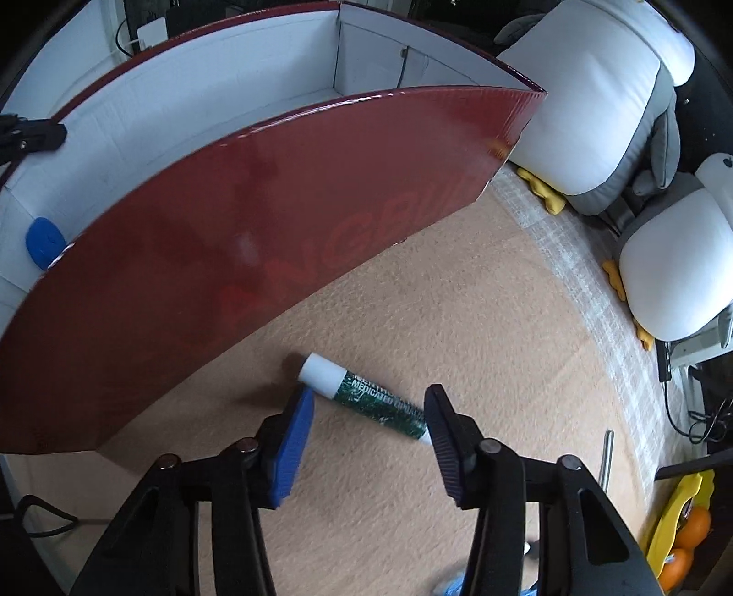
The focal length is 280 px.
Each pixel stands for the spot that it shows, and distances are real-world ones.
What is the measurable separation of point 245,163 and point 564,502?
112 millimetres

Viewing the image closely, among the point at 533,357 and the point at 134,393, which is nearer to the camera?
the point at 134,393

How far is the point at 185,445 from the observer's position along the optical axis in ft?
0.36

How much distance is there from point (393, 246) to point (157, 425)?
0.547 feet

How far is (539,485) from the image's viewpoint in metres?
0.06

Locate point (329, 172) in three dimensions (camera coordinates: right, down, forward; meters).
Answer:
(-0.011, -0.040, 0.070)

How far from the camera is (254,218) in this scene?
0.07 meters

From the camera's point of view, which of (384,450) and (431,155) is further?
(384,450)

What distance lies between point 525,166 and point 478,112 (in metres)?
0.17

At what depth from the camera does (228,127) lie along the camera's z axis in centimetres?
17.5

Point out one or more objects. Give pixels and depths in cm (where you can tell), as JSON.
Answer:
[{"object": "metal rod", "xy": [607, 458]}, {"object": "green lip balm tube", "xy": [371, 399], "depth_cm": 12.0}]

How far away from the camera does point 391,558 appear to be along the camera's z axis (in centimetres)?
10.7

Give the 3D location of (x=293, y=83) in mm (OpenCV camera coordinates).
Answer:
(-67, -211, 182)

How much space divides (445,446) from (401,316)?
78 millimetres

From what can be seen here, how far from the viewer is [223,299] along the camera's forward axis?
0.09 meters

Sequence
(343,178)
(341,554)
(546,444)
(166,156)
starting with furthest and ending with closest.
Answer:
(166,156) → (546,444) → (341,554) → (343,178)

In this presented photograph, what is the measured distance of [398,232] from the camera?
0.15 m

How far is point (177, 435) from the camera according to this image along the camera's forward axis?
0.365 feet
